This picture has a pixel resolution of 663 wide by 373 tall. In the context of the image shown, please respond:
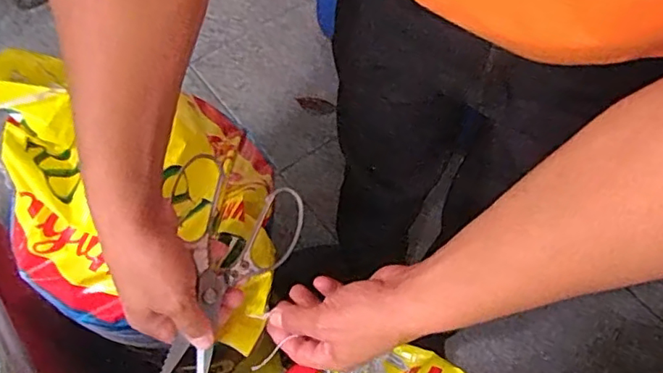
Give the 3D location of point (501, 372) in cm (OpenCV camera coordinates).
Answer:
(33.5, 36.8, 108.2)

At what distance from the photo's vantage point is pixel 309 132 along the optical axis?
1.35 m

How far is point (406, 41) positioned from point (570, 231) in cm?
31.6

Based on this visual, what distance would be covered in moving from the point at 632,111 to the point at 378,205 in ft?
2.01

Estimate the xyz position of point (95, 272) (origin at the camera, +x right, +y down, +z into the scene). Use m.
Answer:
(-0.237, 0.087, 0.540)

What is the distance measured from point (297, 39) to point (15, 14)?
0.75 m

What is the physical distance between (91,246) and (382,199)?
467 millimetres

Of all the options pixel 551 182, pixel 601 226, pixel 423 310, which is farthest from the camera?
pixel 423 310

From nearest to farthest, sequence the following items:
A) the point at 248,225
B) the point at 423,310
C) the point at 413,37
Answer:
the point at 423,310, the point at 248,225, the point at 413,37

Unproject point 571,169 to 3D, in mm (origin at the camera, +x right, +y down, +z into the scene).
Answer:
(134, -9, 316)

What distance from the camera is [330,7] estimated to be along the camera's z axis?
4.275 ft

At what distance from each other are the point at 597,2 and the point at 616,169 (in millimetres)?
83

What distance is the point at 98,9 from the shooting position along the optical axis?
0.33 meters

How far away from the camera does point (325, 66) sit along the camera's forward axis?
4.804 ft

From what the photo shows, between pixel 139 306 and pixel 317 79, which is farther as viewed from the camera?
pixel 317 79

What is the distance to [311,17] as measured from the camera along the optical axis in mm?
1508

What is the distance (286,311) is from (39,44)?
133.3 cm

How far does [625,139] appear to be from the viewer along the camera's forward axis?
0.970ft

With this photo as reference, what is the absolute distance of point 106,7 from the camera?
32.6cm

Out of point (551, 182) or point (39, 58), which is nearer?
point (551, 182)

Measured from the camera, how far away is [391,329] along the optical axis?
1.251 ft

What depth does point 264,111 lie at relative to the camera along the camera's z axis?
1350 mm

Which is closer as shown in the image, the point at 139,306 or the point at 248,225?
the point at 139,306
